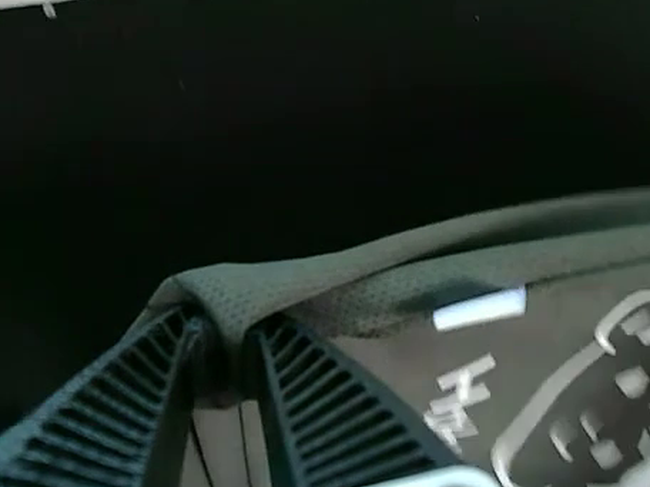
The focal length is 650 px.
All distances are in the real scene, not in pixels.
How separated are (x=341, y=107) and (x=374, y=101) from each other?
0.045ft

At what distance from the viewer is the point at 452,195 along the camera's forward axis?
0.270 meters

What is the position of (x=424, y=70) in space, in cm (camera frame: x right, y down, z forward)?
(4.0, -7.1, 26.4)

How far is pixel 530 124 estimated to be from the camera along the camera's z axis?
275mm

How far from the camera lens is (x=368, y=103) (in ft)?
0.852

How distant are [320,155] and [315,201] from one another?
0.018 meters

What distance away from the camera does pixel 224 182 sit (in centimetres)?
25.0

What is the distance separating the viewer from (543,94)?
276mm

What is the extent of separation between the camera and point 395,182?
264 mm

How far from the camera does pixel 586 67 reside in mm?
279

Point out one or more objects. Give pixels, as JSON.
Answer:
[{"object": "grey-green shirt", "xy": [409, 281]}]

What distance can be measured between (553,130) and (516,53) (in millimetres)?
36

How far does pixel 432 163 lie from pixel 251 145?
7.5 cm

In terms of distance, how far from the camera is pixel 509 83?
272mm

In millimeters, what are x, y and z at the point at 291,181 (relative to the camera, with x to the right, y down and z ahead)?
(-13, -25, 255)
